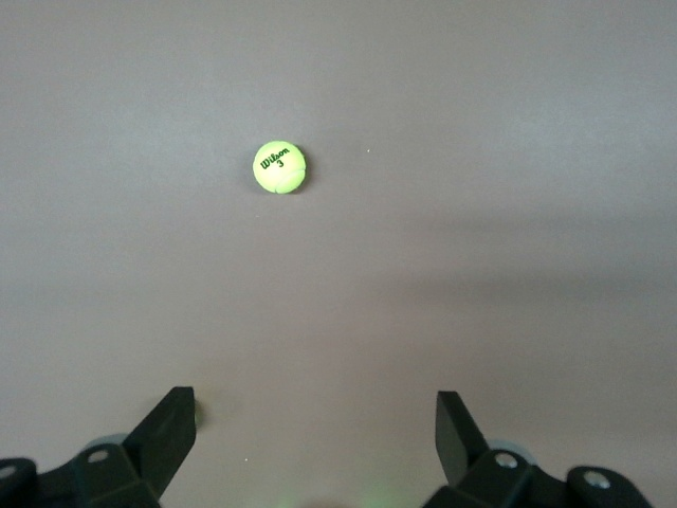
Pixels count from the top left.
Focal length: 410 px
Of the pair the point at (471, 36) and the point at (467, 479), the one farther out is the point at (471, 36).
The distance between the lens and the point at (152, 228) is 599 mm.
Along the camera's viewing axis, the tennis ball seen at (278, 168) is 522 mm out.
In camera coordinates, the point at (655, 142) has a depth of 565 mm.
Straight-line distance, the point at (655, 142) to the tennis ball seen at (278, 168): 520 mm.
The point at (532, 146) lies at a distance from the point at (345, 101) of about 268 mm.
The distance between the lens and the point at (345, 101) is 562 mm.
